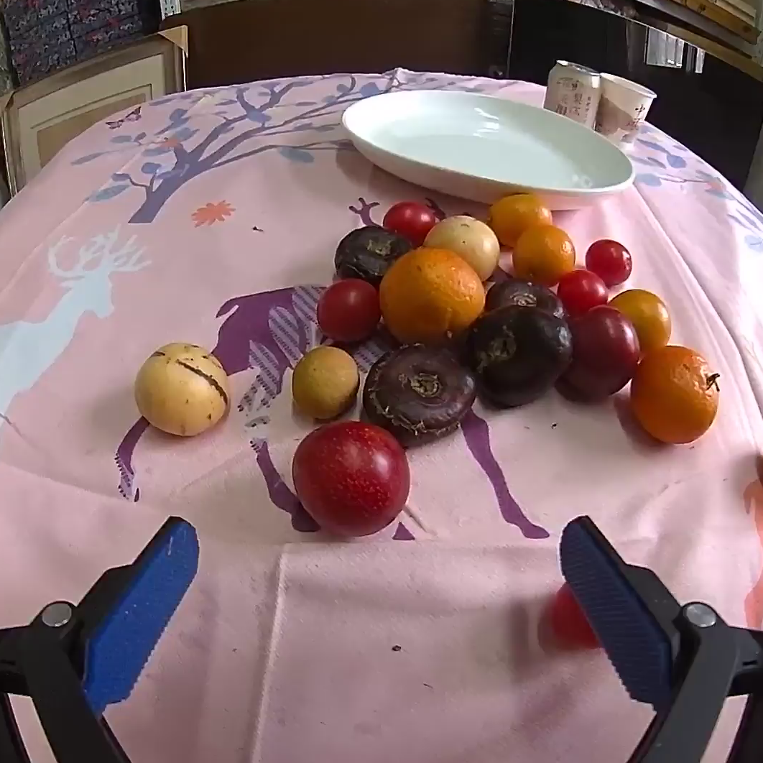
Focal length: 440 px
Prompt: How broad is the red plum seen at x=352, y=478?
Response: About 3.7 centimeters.

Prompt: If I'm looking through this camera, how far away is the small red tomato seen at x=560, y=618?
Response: Depth: 12.9 centimeters.

